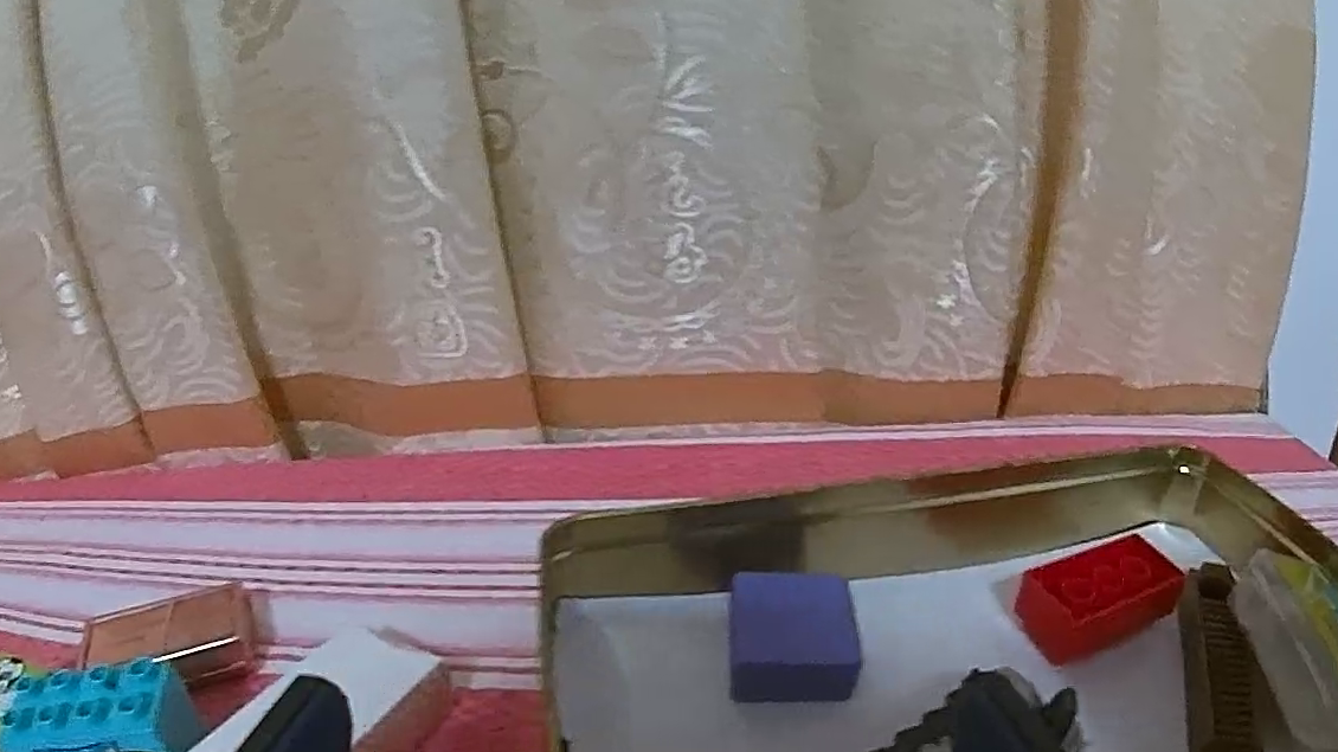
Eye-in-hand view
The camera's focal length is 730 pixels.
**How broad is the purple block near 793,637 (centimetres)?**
4.1cm, roughly.

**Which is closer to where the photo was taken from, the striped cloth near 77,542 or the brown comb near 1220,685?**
That would be the brown comb.

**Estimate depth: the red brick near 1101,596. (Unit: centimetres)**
Estimated at 21.4cm.

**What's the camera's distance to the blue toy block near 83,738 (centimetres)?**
The camera is 14.9cm from the blue toy block near 83,738.

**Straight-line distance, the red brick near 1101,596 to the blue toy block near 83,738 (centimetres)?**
That's roughly 32.7cm.

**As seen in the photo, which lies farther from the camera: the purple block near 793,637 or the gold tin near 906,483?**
It would be the gold tin.

